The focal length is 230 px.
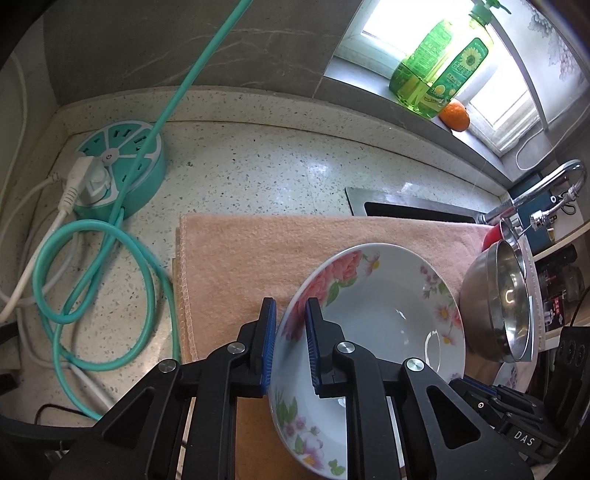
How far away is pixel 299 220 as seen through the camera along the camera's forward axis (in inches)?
7.18

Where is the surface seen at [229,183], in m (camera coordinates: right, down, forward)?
(-0.061, -0.062, 0.217)

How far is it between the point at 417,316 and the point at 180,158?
0.913 feet

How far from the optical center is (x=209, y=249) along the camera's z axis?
0.14 meters

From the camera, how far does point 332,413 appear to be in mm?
119

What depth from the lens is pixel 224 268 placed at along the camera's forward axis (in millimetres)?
145

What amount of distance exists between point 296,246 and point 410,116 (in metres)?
0.30

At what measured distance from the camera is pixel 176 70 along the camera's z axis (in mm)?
173

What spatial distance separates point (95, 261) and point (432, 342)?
286mm

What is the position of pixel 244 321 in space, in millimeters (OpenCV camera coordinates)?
(-29, 48, 136)

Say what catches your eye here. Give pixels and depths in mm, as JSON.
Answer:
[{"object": "peach towel", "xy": [240, 266], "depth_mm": 150}, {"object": "orange", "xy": [455, 115], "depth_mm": 287}, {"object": "white floral deep plate", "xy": [387, 325], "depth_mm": 165}, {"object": "teal power strip", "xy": [122, 170], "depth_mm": 152}]

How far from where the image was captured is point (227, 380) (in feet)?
0.20

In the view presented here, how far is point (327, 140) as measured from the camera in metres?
0.29

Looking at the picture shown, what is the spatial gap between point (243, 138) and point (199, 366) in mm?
247

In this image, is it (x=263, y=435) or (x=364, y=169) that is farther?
(x=364, y=169)

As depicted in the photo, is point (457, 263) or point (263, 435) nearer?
point (263, 435)

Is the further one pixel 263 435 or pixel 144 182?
pixel 144 182

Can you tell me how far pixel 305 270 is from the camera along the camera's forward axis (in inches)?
6.55
